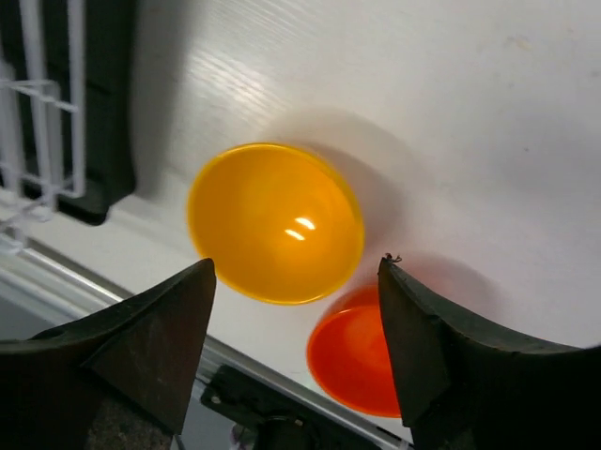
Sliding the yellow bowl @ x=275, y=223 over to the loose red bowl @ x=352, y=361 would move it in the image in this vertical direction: down.
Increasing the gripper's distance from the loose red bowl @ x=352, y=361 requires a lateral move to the left.
